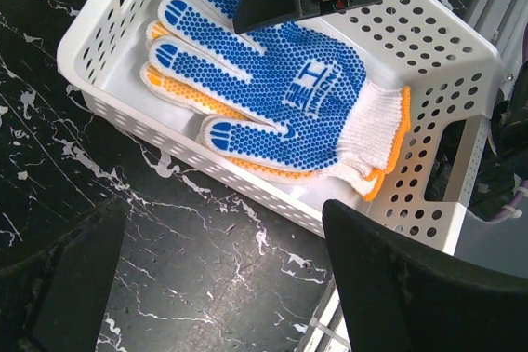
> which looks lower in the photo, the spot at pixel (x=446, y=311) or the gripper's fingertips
The spot at pixel (x=446, y=311).
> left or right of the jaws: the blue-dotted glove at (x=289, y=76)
Right.
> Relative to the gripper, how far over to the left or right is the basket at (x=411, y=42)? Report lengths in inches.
Right by 6.3 inches.
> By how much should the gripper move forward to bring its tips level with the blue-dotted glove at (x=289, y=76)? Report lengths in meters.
0.164 meters.
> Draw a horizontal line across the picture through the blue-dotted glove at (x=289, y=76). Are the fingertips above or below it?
Below.
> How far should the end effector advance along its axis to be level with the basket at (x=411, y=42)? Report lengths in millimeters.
202 millimeters.
